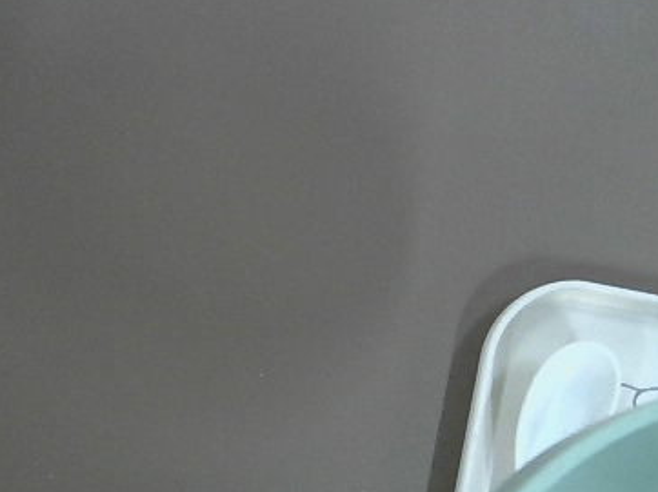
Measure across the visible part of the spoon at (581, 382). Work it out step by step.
Physical size ≈ 4.1 cm
Edge pixels: (519, 419), (616, 363)
Size in the image = √((616 − 519)² + (419 − 363)²) = 112 px
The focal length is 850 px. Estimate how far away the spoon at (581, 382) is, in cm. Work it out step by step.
Depth = focal length × physical size ÷ size in the image = 850 × 4.1 ÷ 112 = 31.1 cm
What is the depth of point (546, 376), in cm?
30.6
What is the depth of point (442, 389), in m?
0.321
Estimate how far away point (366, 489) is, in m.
0.318
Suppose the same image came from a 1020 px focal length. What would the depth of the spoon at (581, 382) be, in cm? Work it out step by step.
Depth = focal length × physical size ÷ size in the image = 1020 × 4.1 ÷ 112 = 37.3 cm
